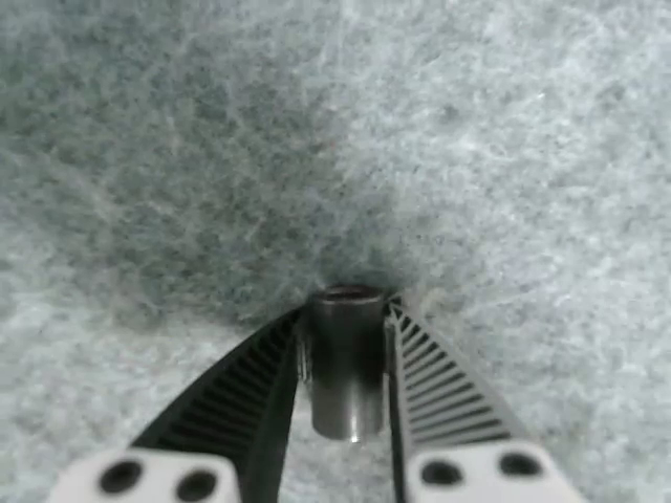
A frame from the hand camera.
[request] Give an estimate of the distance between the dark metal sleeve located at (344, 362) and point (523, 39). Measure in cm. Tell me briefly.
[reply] Looks like 9.1 cm.
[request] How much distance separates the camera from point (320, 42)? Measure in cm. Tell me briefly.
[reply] I'd estimate 11.4 cm.
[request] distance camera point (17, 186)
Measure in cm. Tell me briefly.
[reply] Close to 11.0 cm.
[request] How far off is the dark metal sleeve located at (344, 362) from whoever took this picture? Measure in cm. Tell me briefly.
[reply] I'd say 10.8 cm.
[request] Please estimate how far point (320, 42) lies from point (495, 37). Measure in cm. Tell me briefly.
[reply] approx 4.3 cm
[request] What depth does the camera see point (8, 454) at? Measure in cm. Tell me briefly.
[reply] The depth is 11.5 cm.
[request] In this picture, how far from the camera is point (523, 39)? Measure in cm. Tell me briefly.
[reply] Point (523, 39) sits about 11.8 cm away.
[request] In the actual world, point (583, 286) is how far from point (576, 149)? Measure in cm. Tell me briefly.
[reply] ~3.6 cm
